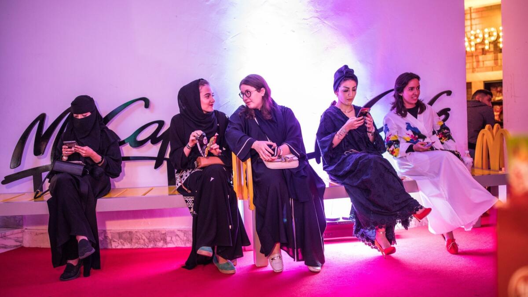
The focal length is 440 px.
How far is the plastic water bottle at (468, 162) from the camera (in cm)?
400.4
